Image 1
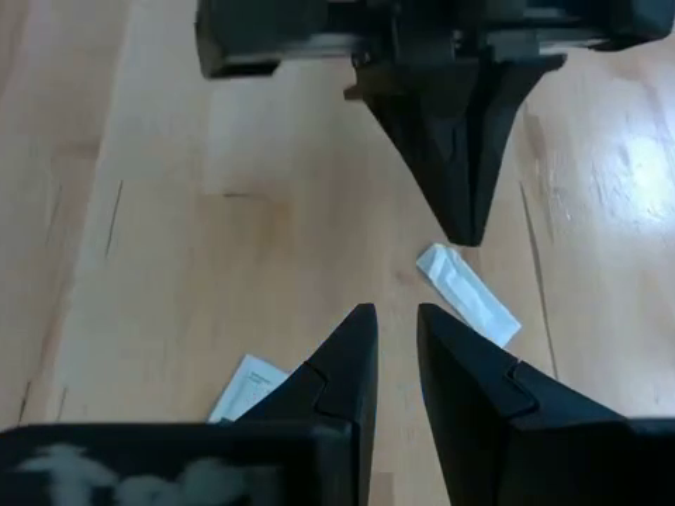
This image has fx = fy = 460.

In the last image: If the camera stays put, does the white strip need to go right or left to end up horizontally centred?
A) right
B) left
B
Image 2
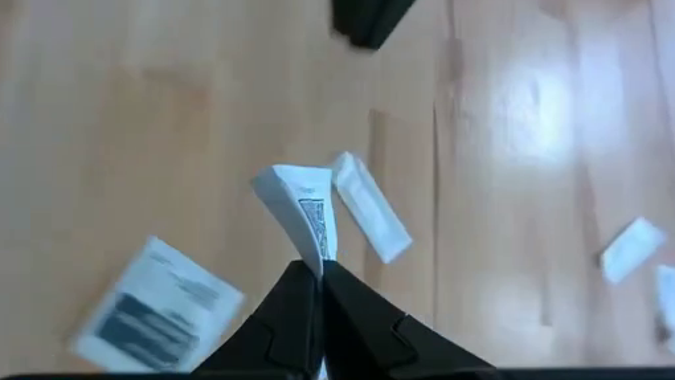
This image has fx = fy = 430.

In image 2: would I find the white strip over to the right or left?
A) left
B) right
B
